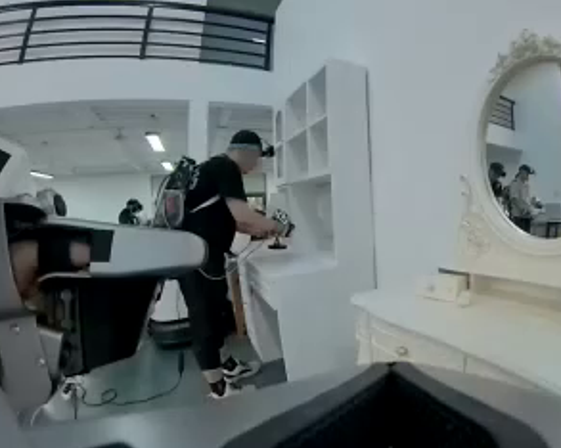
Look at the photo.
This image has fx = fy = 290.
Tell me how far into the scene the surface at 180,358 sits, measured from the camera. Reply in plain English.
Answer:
Maybe 7.3 feet.
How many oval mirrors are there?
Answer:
One oval mirror.
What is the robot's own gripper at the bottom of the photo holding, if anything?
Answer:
It does not appear to be holding anything.
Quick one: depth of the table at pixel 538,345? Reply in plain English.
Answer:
Around 1.4 feet.
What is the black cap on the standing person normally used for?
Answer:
It is worn on the head, often to shade the eyes.
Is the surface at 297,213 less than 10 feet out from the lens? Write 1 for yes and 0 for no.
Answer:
1
